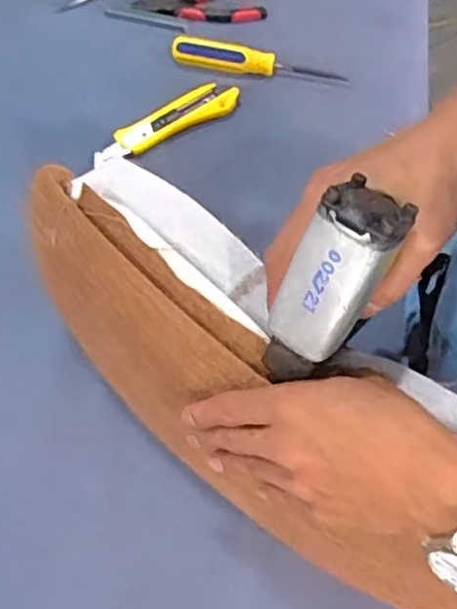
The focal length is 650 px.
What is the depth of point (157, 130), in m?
0.681
